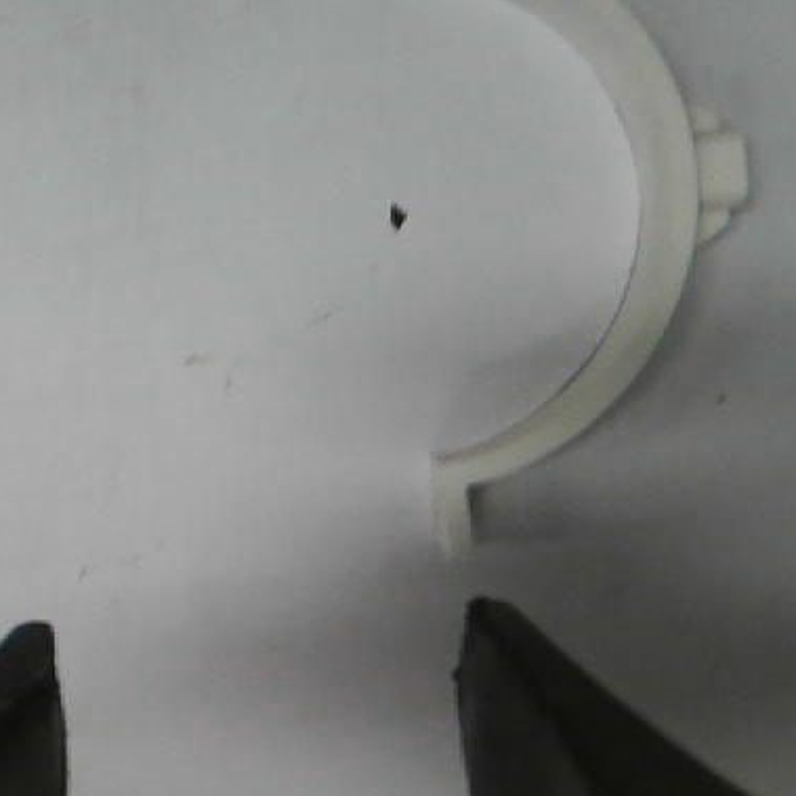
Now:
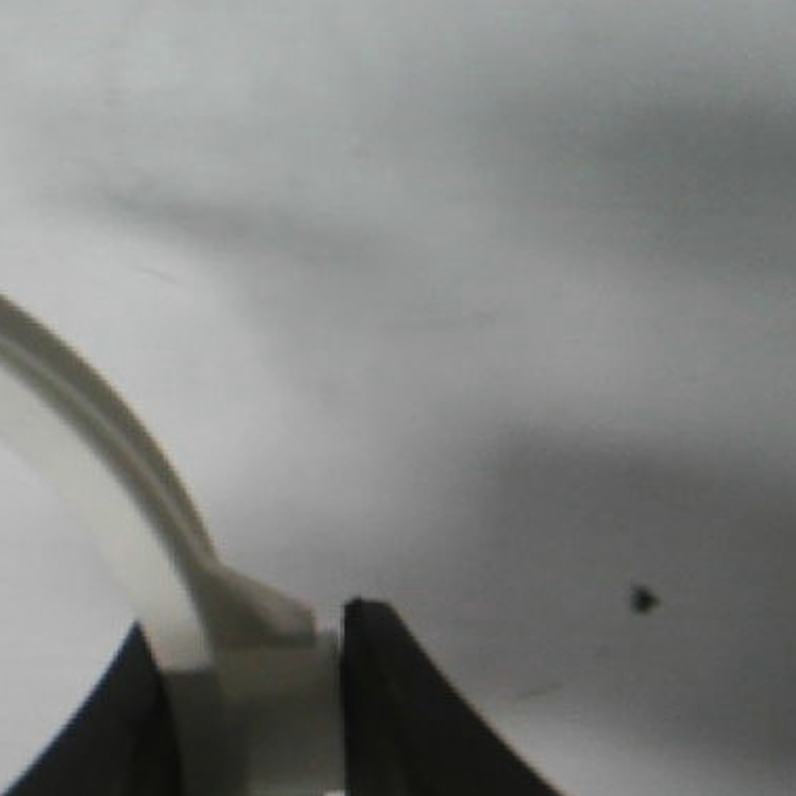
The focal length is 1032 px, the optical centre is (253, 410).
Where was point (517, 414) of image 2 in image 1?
[280, 89]
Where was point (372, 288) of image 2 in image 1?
[157, 13]
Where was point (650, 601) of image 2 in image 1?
[399, 217]
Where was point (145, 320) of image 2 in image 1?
out of view
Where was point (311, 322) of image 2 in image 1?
[116, 46]
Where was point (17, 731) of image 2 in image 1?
out of view
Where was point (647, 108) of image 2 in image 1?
out of view
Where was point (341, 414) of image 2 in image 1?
[150, 113]
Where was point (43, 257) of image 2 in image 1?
out of view
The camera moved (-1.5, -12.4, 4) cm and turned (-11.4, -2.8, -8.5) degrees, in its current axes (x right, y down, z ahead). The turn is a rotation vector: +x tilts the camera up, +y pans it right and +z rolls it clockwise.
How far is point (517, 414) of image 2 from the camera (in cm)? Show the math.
Match in image 1: (280, 89)
Lens distortion: small
Without the rotation = (280, 89) rotated by (11.4, 2.8, 8.5) degrees = (403, -143)
Parallax in y = -143 − 414 = -557 px
Pixels from centre = -143 − 410 = -553 px
Depth = (focal length × move down − pixels from centre × move ahead) / parallax = (1032 × (-12.4) − (-553) × 4) / (-557) = (-12796.8 − (-2212)) / (-557) = -10584.8 / (-557) = 19.0 cm
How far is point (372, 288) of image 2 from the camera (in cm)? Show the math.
Match in image 1: (157, 13)
Lens distortion: small
Without the rotation = (157, 13) rotated by (11.4, 2.8, 8.5) degrees = (282, -252)
Parallax in y = -252 − 288 = -540 px
Pixels from centre = -252 − 410 = -662 px
Depth = (focal length × move down − pixels from centre × move ahead) / parallax = (1032 × (-12.4) − (-662) × 4) / (-540) = (-12796.8 − (-2648)) / (-540) = -10148.8 / (-540) = 18.8 cm
